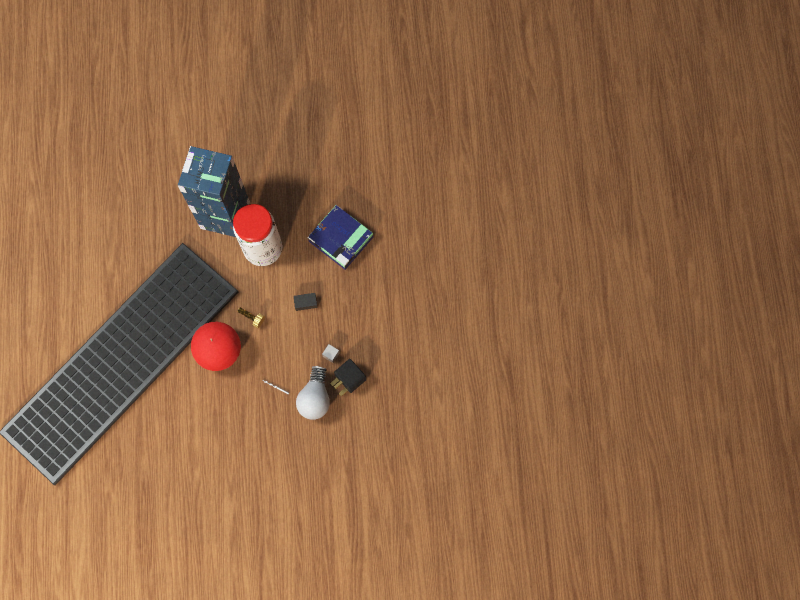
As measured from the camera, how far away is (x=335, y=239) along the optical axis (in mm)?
2088

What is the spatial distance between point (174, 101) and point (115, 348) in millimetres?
460

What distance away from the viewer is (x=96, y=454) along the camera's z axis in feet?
6.63

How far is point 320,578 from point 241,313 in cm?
45.5

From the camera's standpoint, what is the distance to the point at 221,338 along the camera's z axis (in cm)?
199.6

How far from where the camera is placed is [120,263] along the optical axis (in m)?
2.11

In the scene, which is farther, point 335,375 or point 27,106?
point 27,106

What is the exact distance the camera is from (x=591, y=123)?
2.17m

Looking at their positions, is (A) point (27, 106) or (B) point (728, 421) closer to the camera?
(B) point (728, 421)

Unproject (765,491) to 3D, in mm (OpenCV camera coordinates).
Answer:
(586, 307, 1983)

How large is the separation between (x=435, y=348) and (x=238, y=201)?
408 millimetres

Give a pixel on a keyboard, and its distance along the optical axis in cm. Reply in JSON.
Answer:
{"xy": [117, 364], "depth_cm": 204.5}

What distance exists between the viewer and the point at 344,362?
6.743 ft

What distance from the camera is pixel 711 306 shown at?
81.47 inches

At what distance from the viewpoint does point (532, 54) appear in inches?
86.77

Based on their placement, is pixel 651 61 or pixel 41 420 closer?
pixel 41 420

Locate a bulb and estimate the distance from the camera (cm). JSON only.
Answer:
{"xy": [314, 396], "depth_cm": 198.6}

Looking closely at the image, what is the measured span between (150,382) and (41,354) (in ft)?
0.64

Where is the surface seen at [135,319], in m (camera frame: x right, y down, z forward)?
(-0.442, 0.033, 2.065)
